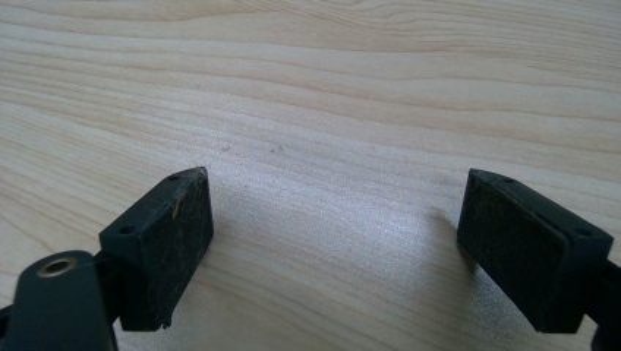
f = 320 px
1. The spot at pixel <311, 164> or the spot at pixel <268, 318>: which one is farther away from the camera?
the spot at pixel <311, 164>
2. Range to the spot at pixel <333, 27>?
about 16.0 centimeters
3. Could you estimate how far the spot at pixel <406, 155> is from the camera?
about 12.7 centimeters
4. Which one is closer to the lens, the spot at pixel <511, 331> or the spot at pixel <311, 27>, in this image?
the spot at pixel <511, 331>
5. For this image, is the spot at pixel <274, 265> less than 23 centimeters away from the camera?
yes
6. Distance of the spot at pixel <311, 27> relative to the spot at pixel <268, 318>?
about 13.5 centimeters
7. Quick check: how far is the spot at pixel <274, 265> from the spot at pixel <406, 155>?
about 6.6 centimeters
